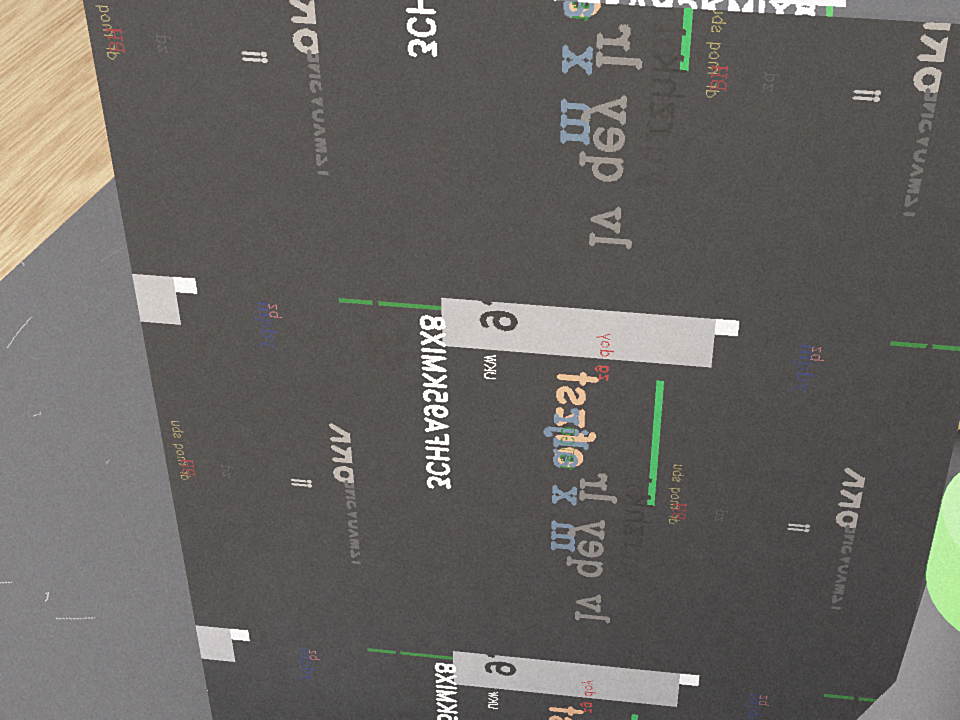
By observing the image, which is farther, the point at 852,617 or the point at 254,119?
the point at 852,617

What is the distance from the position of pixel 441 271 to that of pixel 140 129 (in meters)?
0.07

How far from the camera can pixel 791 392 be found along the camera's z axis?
412mm

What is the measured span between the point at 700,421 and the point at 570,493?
0.04 m

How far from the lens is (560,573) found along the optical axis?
0.46 m

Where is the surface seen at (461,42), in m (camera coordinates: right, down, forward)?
(-0.004, -0.066, 0.362)

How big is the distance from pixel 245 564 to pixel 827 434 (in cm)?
16.3

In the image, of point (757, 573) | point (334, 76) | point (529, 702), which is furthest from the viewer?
point (529, 702)

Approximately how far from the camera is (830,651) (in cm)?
47.0

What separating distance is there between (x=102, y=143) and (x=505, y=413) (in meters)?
2.14

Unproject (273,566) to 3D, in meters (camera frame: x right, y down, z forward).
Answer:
(-0.056, 0.056, 0.478)

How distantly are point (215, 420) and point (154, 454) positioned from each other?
20.0cm

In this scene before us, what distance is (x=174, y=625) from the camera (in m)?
0.58

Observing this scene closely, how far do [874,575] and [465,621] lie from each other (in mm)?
112

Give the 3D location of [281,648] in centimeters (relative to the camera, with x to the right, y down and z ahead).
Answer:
(-5.7, 8.2, 50.1)

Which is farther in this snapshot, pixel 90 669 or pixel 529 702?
pixel 90 669

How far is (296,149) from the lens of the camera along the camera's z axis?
38.5 cm

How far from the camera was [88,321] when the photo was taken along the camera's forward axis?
69.4 cm

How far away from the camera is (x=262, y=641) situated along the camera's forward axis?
1.642 feet

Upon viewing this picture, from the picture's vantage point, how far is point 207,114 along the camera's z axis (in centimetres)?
38.2

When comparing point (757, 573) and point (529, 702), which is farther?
point (529, 702)

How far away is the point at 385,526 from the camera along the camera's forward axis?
1.515 feet

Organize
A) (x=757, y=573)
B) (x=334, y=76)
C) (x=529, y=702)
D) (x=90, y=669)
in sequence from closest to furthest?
(x=334, y=76) → (x=757, y=573) → (x=529, y=702) → (x=90, y=669)
